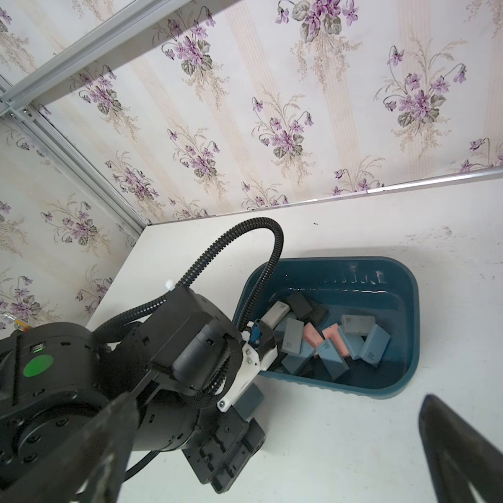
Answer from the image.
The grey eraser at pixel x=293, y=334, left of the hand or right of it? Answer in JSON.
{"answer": "right"}
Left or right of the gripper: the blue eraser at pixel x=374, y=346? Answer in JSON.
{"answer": "right"}
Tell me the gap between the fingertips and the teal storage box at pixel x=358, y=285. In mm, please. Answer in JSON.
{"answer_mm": 348}
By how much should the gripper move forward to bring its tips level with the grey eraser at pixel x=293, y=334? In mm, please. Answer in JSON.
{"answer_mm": 244}
